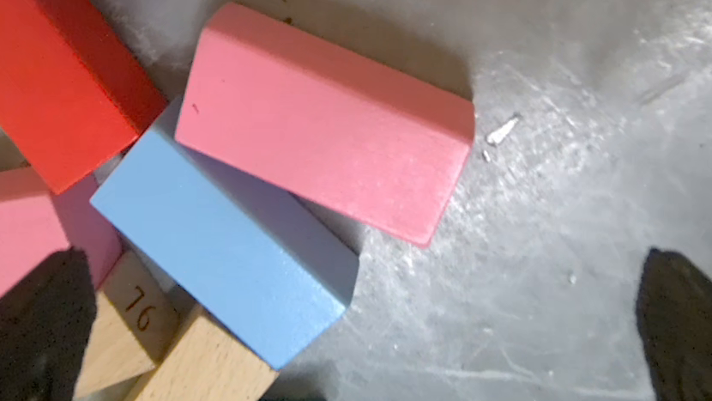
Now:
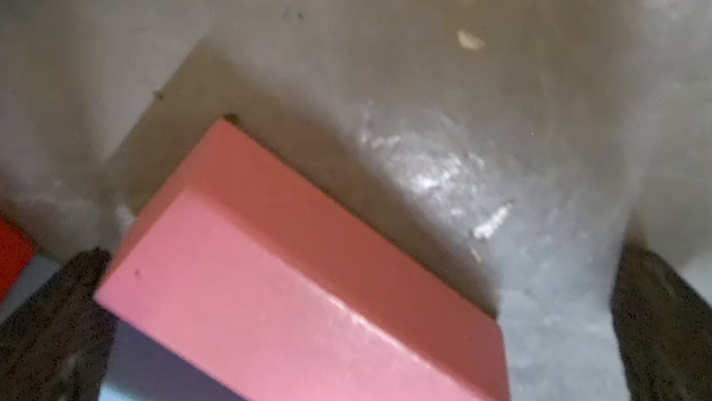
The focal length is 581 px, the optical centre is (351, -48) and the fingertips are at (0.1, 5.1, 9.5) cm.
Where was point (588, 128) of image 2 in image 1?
[579, 66]
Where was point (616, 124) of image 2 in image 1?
[598, 66]
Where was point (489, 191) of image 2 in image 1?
[502, 104]
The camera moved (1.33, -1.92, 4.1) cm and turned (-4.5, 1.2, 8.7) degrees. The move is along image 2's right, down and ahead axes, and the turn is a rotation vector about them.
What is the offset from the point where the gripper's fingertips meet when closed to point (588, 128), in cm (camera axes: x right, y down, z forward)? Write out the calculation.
In image 1: (579, 66)
Lens distortion: small
Without the rotation = (579, 66) rotated by (4.5, -1.2, -8.7) degrees = (574, -15)
Disparity in y = -15 - 128 = -143 px
Pixels from centre = -15 - (-48) = 33 px
Depth = (focal length × move down - pixels from centre × move ahead) / disparity = (581 × (-1.92) - 33 × 4.1) / (-143) = (-1115.52 - 135.3) / (-143) = -1250.82 / (-143) = 8.7 cm
Right of the camera ≈ 3.6 cm
Down from the camera ≈ 2.5 cm
From the fingertips = (right, down, depth) - fingertips = (3.6, 2.5, 8.7) - (0.1, 5.1, 9.5) = (3.5, -2.6, -0.8) cm
Would the fingertips close on that exact spot? no
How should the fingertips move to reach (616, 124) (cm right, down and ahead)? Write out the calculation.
In image 1: (598, 66)
Lens distortion: small
Without the rotation = (598, 66) rotated by (4.5, -1.2, -8.7) degrees = (592, -18)
Disparity in y = -18 - 124 = -142 px
Pixels from centre = -18 - (-48) = 30 px
Depth = (focal length × move down - pixels from centre × move ahead) / disparity = (581 × (-1.92) - 30 × 4.1) / (-142) = (-1115.52 - 123) / (-142) = -1238.52 / (-142) = 8.7 cm
Right of the camera ≈ 4.0 cm
Down from the camera ≈ 2.4 cm
From the fingertips = (right, down, depth) - fingertips = (4.0, 2.4, 8.7) - (0.1, 5.1, 9.5) = (3.9, -2.7, -0.8) cm
Would the fingertips close on that exact spot? no
